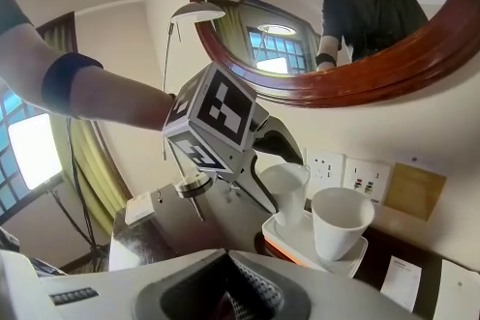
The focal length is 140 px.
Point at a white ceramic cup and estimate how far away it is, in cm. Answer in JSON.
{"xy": [285, 181], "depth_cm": 23.3}
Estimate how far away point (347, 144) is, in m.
0.239
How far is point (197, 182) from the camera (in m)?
0.583
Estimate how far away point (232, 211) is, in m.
0.416
